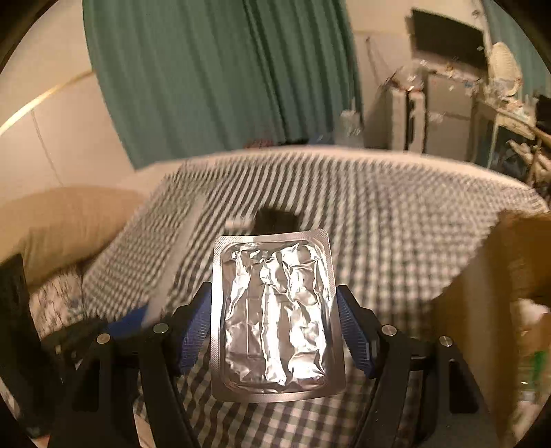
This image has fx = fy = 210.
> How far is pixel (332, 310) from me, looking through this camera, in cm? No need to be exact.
roughly 10cm
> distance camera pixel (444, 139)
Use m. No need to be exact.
roughly 1.11m
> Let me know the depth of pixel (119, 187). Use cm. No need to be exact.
roughly 69cm
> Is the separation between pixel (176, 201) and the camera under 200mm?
no
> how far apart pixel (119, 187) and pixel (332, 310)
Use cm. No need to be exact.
roughly 92cm
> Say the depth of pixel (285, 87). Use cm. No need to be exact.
roughly 173cm
